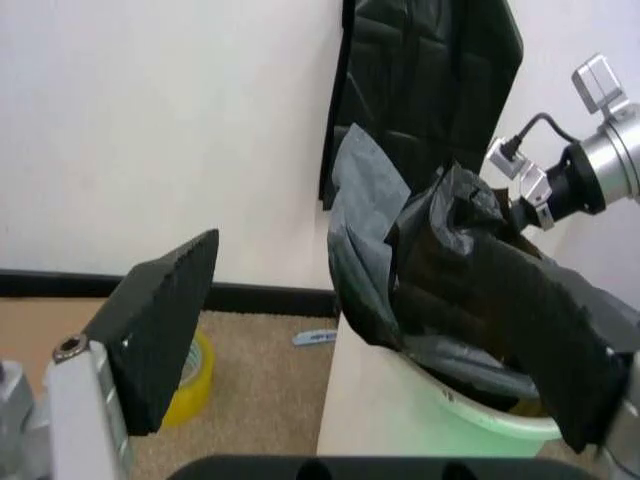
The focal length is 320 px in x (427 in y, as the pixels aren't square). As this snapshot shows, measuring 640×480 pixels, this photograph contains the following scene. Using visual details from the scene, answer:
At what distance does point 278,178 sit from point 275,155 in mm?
33

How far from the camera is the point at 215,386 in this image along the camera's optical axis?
53.4cm

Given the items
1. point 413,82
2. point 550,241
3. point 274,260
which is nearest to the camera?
point 413,82

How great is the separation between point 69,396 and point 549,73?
733 millimetres

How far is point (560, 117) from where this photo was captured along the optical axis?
0.623 m

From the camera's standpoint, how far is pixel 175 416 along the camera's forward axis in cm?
47.0

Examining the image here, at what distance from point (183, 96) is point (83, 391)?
18.45 inches

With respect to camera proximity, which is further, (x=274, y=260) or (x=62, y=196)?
(x=274, y=260)

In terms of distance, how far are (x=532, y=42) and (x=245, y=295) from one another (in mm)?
618

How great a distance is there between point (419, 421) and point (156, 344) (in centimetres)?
24.5

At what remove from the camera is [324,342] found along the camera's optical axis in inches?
26.06

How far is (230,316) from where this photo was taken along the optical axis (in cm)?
65.0

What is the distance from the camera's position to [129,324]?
0.246 ft

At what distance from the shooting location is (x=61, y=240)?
50.1cm

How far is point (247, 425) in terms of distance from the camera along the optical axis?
0.500 m

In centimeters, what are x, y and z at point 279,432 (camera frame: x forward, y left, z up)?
(50.5, 6.4, -22.4)

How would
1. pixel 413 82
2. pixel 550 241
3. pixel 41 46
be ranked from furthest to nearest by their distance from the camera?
pixel 550 241 → pixel 413 82 → pixel 41 46

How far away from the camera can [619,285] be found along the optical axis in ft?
2.269

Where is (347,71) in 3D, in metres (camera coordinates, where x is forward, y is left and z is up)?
(0.488, -0.041, 0.192)

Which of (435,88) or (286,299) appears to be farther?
(286,299)

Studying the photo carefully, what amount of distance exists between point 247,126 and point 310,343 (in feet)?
1.100

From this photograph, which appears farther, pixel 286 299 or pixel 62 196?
pixel 286 299

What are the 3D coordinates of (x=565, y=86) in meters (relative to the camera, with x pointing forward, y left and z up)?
(0.597, -0.453, 0.215)
